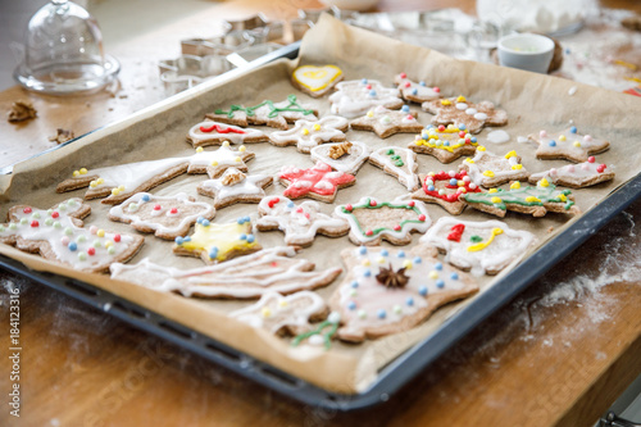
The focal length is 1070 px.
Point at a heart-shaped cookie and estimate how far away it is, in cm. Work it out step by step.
Pixel: (317, 78)
Endpoints: (294, 81), (341, 76)
Size in pixels = √((341 - 294)² + (81 - 76)²) = 47 px
Physical size ≈ 4.3 cm
Depth = focal length · physical size / size in pixels = 1070 · 4.3 / 47 = 97.9 cm
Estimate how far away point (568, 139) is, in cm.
86.0
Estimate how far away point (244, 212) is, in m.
0.80
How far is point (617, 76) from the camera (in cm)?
99.5
